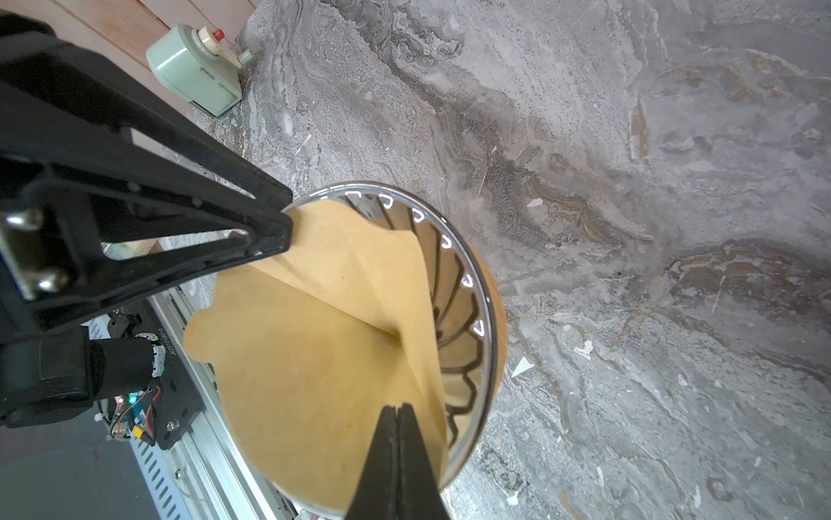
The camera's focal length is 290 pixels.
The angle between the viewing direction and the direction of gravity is 18°.
